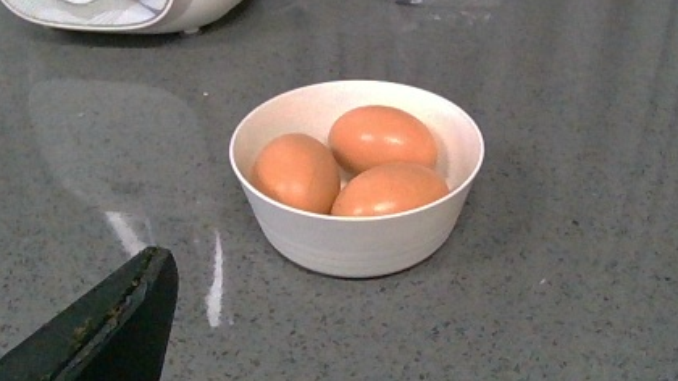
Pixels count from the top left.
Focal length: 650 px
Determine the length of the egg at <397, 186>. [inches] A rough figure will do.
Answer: I'd say 2 inches.
